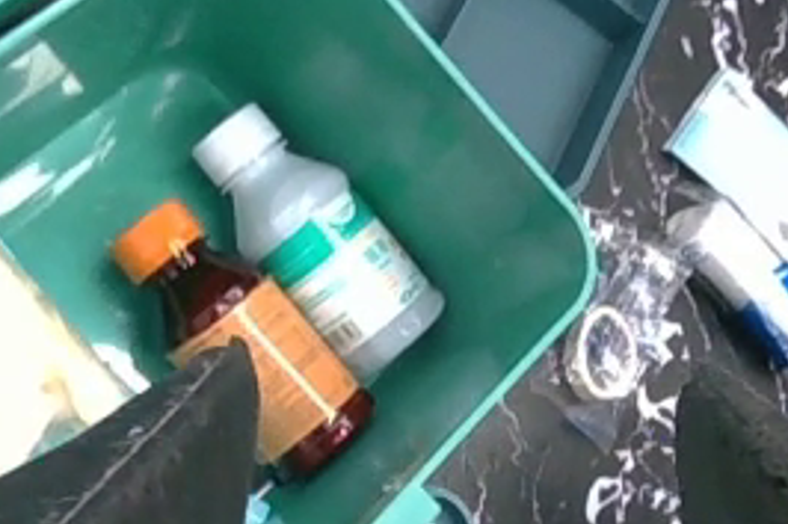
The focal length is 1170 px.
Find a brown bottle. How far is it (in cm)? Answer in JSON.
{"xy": [214, 300], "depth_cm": 37.4}
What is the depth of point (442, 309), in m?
0.412
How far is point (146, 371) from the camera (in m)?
0.398
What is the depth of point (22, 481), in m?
0.100
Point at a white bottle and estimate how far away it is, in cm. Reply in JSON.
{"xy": [312, 235], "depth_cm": 39.3}
